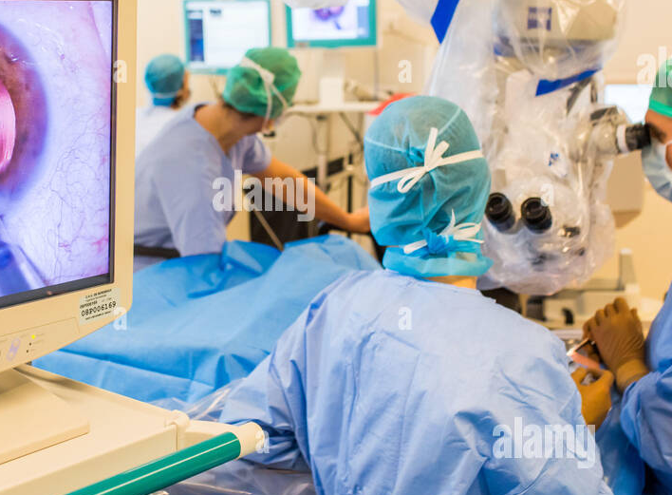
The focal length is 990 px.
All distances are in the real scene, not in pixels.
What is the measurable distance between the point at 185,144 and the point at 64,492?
71.4 inches

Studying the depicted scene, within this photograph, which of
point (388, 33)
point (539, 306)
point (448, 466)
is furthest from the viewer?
point (388, 33)

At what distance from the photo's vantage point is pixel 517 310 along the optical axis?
2.42 meters

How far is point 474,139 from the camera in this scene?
5.12ft

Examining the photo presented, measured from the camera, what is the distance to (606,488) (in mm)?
1431

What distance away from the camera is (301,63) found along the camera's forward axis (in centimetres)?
467

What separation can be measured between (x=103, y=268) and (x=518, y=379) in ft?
1.90

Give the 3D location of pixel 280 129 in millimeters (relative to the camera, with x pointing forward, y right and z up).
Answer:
(4225, -239, 503)

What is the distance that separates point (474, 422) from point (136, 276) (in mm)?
1307

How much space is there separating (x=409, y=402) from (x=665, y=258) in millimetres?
2848

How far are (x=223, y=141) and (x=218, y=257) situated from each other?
440mm

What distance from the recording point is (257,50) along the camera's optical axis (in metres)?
2.76

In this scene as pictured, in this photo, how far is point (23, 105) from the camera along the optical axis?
1.00 meters

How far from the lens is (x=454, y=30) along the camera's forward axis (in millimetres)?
2026

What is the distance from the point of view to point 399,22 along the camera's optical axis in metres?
4.42

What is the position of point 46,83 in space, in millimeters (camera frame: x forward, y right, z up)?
(1023, -305, 173)

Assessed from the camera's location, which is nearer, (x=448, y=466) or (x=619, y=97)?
(x=448, y=466)

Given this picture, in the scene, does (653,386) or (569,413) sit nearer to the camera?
(569,413)

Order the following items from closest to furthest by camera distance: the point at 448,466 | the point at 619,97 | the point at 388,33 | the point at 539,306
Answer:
1. the point at 448,466
2. the point at 539,306
3. the point at 619,97
4. the point at 388,33

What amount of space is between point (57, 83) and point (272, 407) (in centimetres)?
69

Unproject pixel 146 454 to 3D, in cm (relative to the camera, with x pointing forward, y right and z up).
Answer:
(105, -20, -22)

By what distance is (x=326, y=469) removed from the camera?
4.87ft

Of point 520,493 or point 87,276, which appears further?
point 520,493
